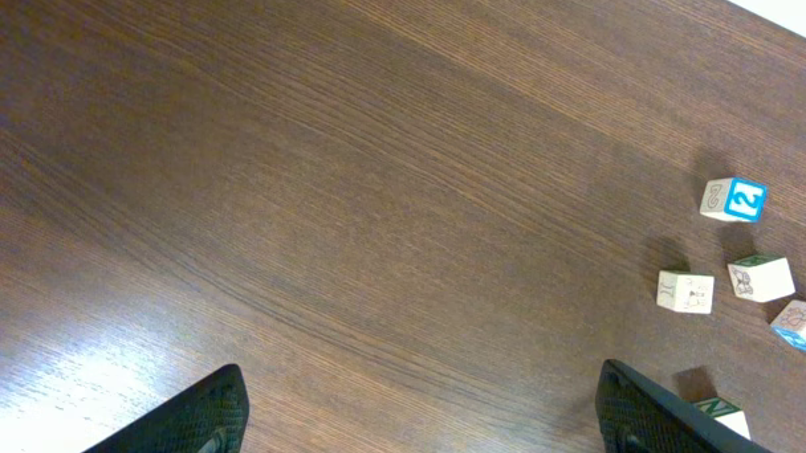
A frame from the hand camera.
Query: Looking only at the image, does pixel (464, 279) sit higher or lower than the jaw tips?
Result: Higher.
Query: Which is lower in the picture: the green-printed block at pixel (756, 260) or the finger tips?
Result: The finger tips.
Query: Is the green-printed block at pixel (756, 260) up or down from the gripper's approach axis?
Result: Down.
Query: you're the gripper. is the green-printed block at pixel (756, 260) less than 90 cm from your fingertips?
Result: Yes.
